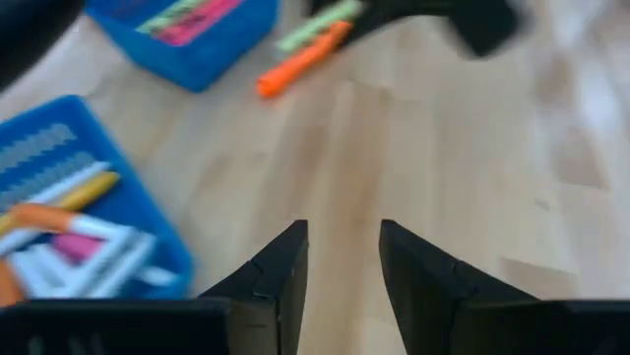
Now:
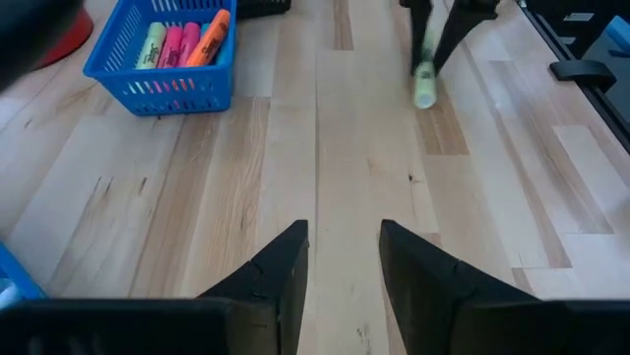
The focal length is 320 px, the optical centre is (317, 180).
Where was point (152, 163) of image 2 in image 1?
[269, 137]
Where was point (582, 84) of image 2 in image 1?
out of view
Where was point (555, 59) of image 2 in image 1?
out of view
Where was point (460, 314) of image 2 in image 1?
on the gripper
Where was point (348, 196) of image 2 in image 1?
[473, 212]
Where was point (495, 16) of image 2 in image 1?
out of view
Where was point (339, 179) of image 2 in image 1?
[463, 191]
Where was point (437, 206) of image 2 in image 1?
[572, 242]
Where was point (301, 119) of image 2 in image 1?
[423, 118]
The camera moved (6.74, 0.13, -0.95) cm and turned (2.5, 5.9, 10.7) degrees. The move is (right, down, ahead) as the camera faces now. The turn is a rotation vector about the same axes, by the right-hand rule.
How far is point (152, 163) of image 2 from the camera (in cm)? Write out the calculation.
Match in image 1: (269, 137)
Lens distortion: small
With the camera's turn undone = (269, 137) rotated by (-2.5, -5.9, -10.7) degrees = (229, 163)
Disparity in x = 229 - 152 = 77 px
Pixels from centre = 229 - 317 = -88 px
Depth = (focal length * move right - pixels from centre * move ahead) / disparity = (320 * 6.74 - (-88) * (-0.95)) / 77 = (2156.8 - 83.6) / 77 = 2073.2 / 77 = 26.9 cm
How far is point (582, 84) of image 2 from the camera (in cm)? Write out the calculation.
Match in image 1: out of view, so can't triangulate
Depth by eye ~ 33.1 cm
